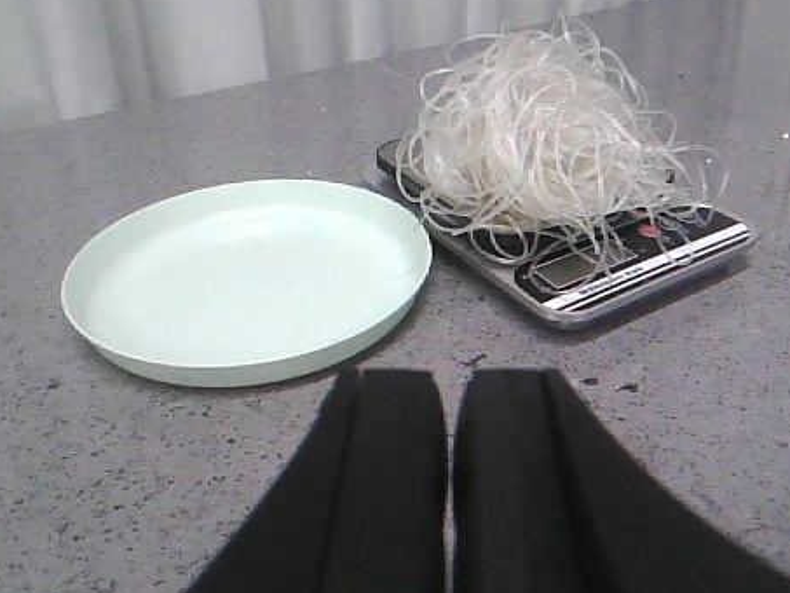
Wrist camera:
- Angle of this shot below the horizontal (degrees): 33
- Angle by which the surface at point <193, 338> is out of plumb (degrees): 88
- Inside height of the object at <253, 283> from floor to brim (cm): 1.9
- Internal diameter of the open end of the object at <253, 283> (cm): 17.7
